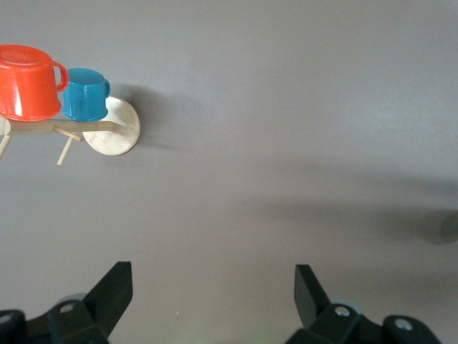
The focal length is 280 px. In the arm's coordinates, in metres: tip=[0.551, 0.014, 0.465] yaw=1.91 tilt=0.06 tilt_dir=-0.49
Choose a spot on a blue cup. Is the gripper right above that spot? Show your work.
Blue cup: pixel (86, 93)
Going straight down, the gripper lands at: (235, 176)
Offset right in the picture: about -0.240 m
Offset up in the picture: about 0.163 m
Picture right, in the arm's axes = (cos(yaw), sin(yaw)) = (cos(1.91), sin(1.91)) = (-0.333, 0.943)
Picture up, in the arm's axes = (-sin(yaw), cos(yaw)) = (-0.943, -0.333)
Move = offset right * picture right + offset up * picture up = -0.240 * (-0.333, 0.943) + 0.163 * (-0.943, -0.333) = (-0.074, -0.281) m
New position = tip + move = (0.551, 0.014) + (-0.074, -0.281) = (0.477, -0.267) m
Distance to move = sqrt((-0.074)^2 + (-0.281)^2) = 0.291 m
Lined up (within 0.02 m)? 0.291 >= 0.02, so no
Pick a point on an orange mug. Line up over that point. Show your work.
Orange mug: pixel (29, 89)
Going straight down, the gripper lands at: (235, 176)
Offset right in the picture: about -0.238 m
Offset up in the picture: about 0.146 m
Picture right, in the arm's axes = (cos(yaw), sin(yaw)) = (cos(1.91), sin(1.91)) = (-0.333, 0.943)
Picture up, in the arm's axes = (-sin(yaw), cos(yaw)) = (-0.943, -0.333)
Move = offset right * picture right + offset up * picture up = -0.238 * (-0.333, 0.943) + 0.146 * (-0.943, -0.333) = (-0.058, -0.273) m
New position = tip + move = (0.551, 0.014) + (-0.058, -0.273) = (0.493, -0.259) m
Distance to move = sqrt((-0.058)^2 + (-0.273)^2) = 0.279 m
Lined up already (within 0.02 m)? 0.279 >= 0.02, so no
